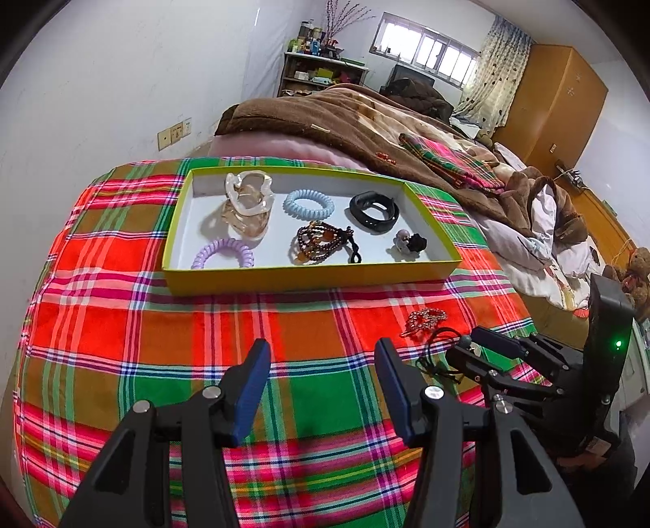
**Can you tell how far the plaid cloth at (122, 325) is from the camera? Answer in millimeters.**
142 millimeters

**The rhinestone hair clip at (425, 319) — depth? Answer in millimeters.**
215 millimeters

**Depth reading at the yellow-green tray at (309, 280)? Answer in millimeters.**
194 millimeters

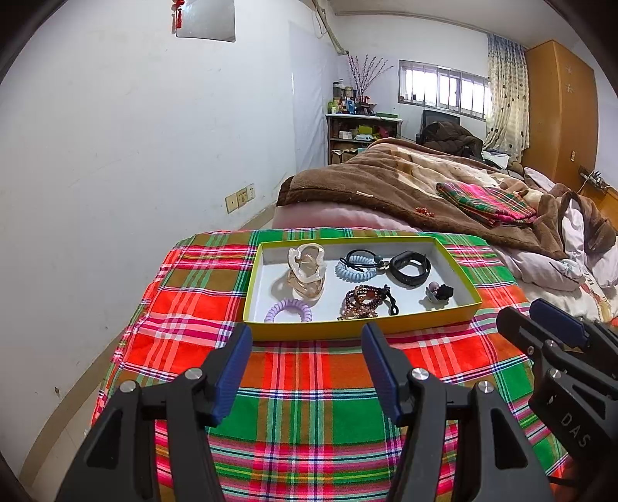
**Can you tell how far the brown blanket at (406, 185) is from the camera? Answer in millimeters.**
656 millimeters

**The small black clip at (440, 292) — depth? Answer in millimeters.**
265 millimeters

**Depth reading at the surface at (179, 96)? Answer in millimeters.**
691 millimeters

